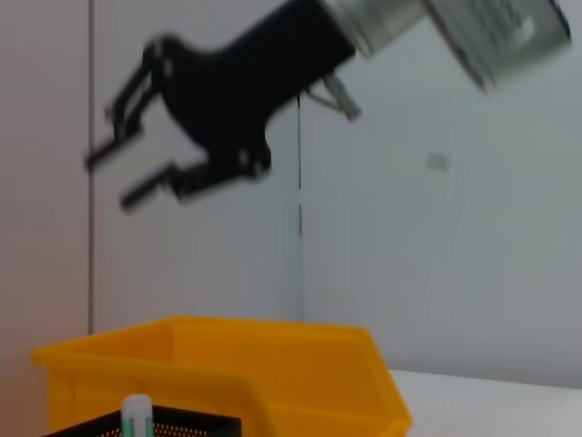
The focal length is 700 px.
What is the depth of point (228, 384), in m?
0.39
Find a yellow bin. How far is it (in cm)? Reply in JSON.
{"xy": [209, 369], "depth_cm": 40.0}
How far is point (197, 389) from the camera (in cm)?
40.2
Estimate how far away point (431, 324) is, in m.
0.88
